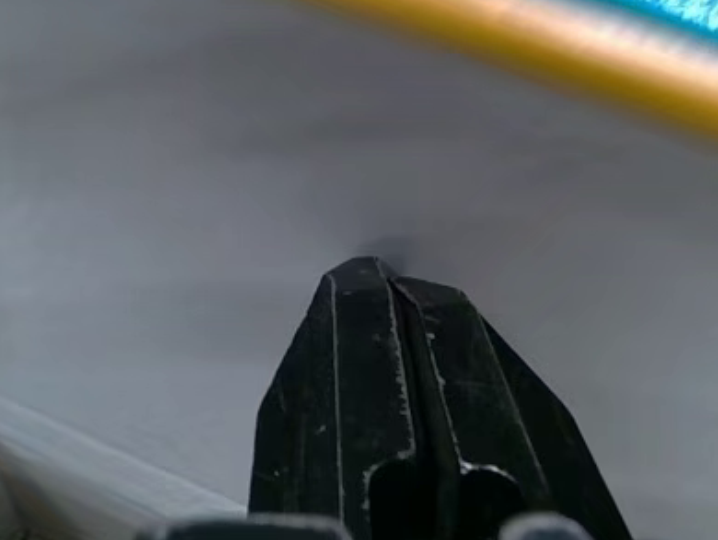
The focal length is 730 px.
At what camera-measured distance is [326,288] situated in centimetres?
8.3

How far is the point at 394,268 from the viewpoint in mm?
94

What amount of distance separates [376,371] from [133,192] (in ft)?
0.16

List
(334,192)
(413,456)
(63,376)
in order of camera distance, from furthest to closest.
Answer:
(63,376)
(334,192)
(413,456)

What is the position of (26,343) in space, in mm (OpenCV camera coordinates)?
(-63, 14, 136)

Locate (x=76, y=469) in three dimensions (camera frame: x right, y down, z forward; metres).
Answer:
(-0.063, 0.045, 0.161)

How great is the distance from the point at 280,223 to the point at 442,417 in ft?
0.13

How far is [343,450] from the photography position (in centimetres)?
6.3

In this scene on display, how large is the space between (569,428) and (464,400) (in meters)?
0.01

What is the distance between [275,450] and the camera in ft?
0.22

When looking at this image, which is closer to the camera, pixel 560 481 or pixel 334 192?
pixel 560 481

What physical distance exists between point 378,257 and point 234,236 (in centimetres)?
2.1

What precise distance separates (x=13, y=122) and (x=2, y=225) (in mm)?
22

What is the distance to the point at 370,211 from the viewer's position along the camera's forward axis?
0.295 feet

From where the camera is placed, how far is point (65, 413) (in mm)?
147

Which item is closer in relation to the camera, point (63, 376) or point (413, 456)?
point (413, 456)

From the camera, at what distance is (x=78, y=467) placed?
0.16 meters

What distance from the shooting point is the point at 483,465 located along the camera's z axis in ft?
0.21

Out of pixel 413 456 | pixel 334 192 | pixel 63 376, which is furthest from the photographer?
pixel 63 376

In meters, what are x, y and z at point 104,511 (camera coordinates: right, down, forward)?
(-0.060, 0.057, 0.170)

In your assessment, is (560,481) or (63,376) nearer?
(560,481)

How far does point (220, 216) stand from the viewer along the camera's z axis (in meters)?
0.10
